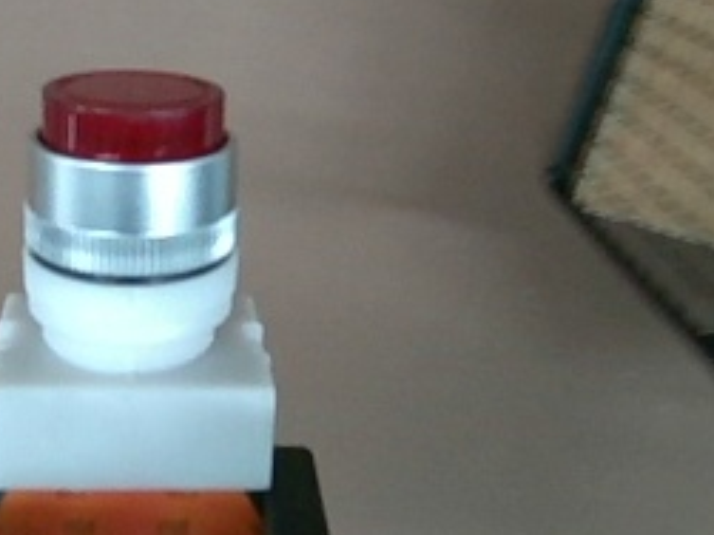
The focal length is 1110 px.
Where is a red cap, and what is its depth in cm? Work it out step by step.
Position in the image: (106, 118)
Endpoints: (44, 116), (223, 116)
Size in pixels = 223 - 44 = 179 px
Real size ~ 2.3 cm
Distance from the camera = focal length * real size / size in pixels = 1110 * 2.3 / 179 = 14.3 cm
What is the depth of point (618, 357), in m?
0.470
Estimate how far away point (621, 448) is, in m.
0.482
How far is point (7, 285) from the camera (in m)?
0.470
